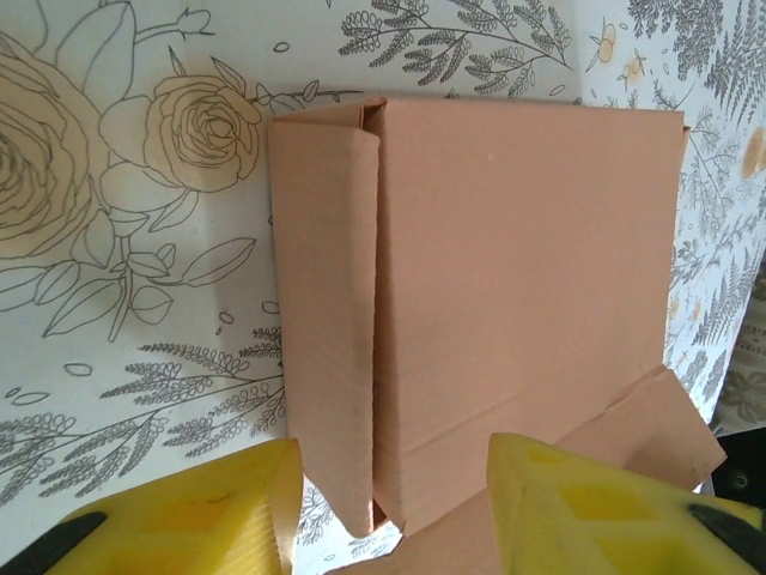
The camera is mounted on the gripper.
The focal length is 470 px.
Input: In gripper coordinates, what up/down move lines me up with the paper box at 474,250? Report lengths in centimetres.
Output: up 3.1cm
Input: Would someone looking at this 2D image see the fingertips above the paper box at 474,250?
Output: no
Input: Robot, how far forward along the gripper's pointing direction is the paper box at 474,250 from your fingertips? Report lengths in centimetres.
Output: 3.5cm
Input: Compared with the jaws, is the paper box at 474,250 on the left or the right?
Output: right
